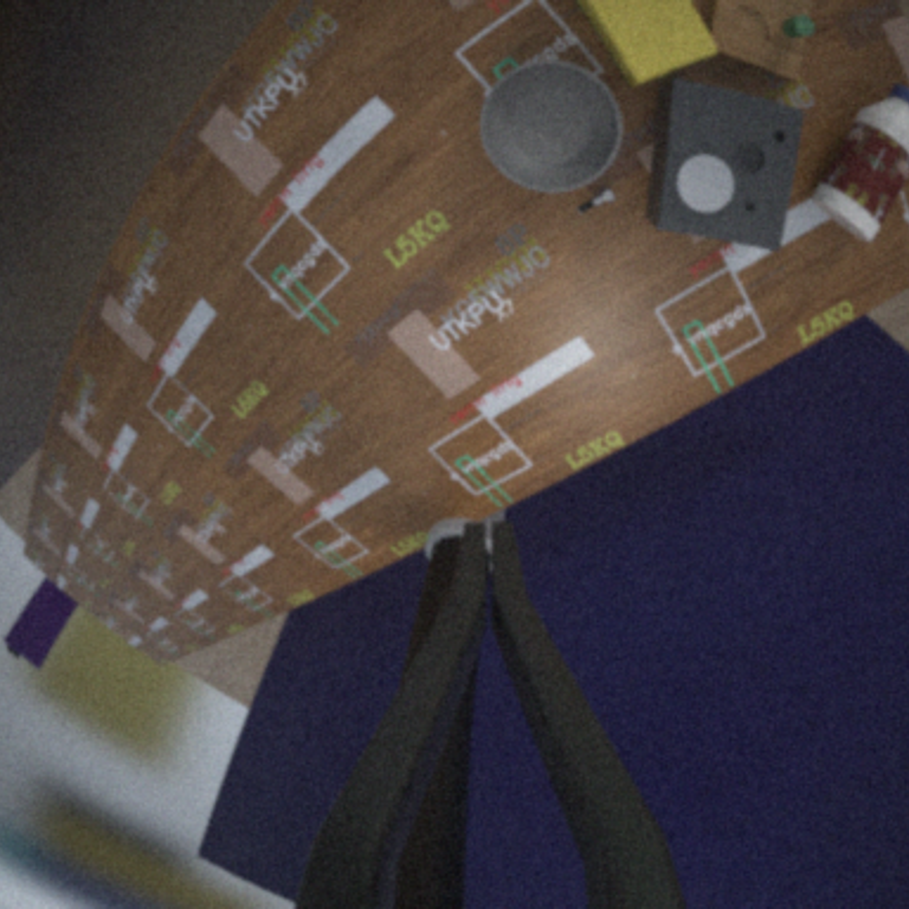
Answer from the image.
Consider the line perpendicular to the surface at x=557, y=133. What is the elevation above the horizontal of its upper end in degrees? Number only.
90
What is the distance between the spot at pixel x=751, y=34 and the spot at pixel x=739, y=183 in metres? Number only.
0.128
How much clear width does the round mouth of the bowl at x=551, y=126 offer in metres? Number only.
0.093
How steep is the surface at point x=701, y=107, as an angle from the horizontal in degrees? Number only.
0
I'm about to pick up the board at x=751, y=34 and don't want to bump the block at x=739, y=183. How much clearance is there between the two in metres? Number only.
0.027
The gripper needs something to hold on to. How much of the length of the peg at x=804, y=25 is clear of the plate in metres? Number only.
0.022
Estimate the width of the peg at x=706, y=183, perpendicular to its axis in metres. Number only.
0.041
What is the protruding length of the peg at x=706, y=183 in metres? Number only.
0.006
